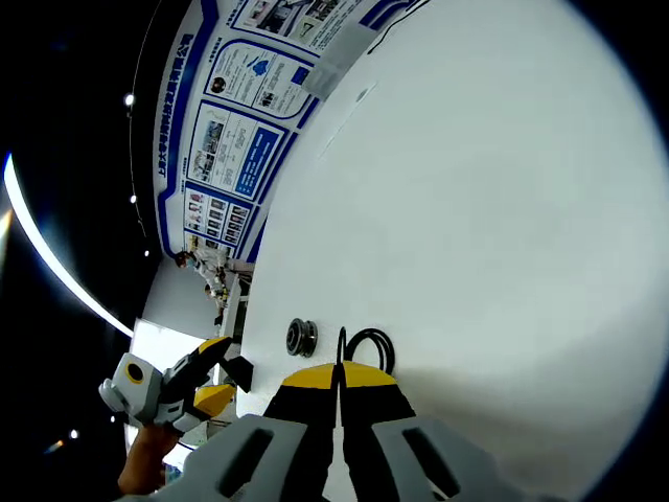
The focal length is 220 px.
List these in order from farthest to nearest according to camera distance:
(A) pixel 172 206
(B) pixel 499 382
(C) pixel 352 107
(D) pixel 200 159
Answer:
(A) pixel 172 206 > (D) pixel 200 159 > (C) pixel 352 107 > (B) pixel 499 382

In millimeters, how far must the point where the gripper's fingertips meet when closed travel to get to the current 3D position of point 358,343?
33

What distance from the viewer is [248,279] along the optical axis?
2.151 meters

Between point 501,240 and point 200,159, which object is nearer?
point 501,240

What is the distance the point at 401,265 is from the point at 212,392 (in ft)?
0.657

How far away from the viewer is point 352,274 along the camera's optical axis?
0.645 ft

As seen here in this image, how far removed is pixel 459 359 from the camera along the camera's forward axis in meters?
0.087

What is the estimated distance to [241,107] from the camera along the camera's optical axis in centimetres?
165.9

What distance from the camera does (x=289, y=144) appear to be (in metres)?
2.110

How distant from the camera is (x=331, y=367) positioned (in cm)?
9.5

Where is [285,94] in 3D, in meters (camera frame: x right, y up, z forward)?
(-0.501, 1.553, 1.625)

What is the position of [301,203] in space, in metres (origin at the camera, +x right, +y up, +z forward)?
(-0.080, 0.119, 0.459)

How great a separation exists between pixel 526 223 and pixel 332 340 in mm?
172

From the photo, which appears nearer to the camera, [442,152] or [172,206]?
[442,152]

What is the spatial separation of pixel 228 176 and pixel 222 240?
133.2 cm

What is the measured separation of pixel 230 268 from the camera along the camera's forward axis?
7.005 feet

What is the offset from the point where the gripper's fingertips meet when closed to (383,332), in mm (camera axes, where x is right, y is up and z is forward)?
(25, 14, 12)

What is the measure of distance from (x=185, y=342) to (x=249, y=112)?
3715 millimetres

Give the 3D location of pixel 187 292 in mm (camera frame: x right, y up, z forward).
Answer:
(-2895, -642, 3484)

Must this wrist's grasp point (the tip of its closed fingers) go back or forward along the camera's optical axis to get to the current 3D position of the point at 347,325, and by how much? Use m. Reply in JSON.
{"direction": "forward", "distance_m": 0.052}

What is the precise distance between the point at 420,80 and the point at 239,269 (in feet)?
7.502

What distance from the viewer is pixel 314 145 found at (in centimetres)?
60.3

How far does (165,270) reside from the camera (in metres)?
3.441

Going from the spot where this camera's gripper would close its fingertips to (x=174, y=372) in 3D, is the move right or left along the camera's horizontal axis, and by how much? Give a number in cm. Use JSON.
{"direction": "left", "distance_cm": 21.0}

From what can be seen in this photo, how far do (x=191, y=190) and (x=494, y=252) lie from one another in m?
3.278

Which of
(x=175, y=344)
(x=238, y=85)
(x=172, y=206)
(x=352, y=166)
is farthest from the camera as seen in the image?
(x=175, y=344)

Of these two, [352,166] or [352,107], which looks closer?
[352,166]
